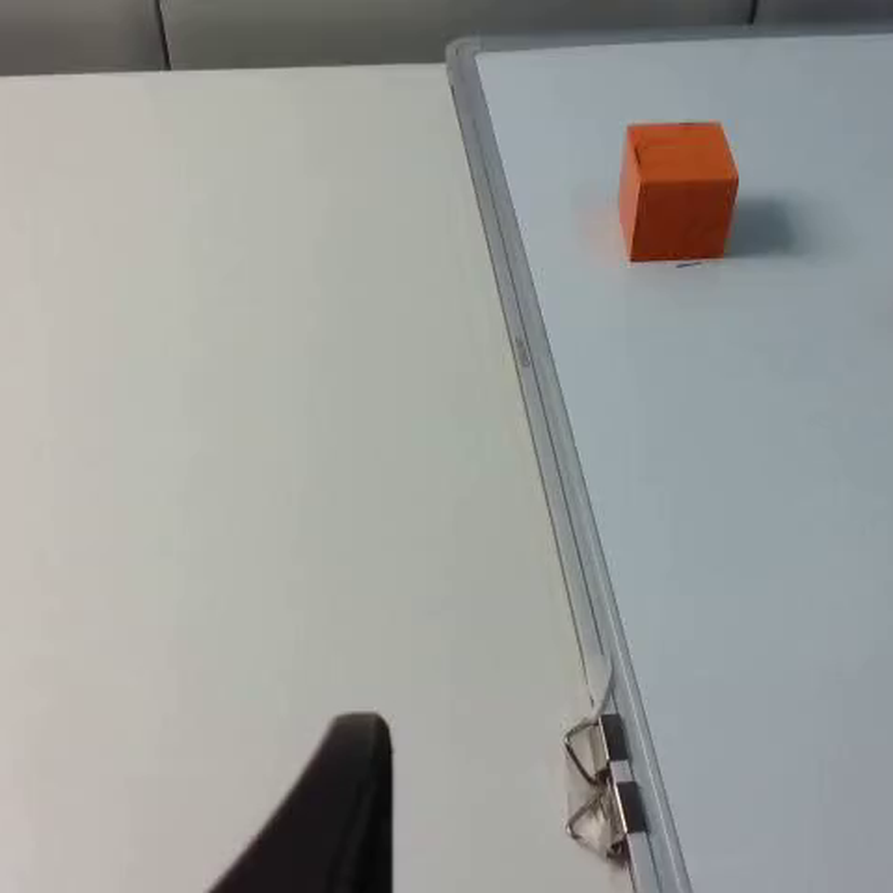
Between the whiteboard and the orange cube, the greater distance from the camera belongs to the orange cube.
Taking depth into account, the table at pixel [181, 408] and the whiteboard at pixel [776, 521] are 27.4 cm apart.
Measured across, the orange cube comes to 5.8 cm.
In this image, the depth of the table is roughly 53.4 cm.
